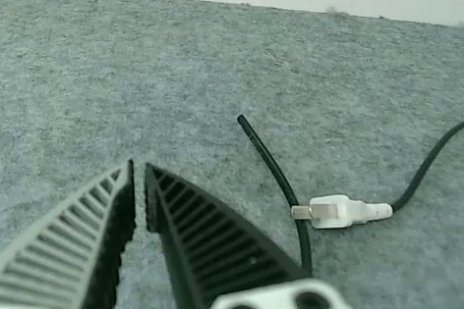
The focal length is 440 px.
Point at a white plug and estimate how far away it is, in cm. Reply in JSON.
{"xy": [333, 212], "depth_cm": 20.9}
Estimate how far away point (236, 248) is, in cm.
9.1
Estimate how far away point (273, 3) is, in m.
0.417
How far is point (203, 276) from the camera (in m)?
0.085
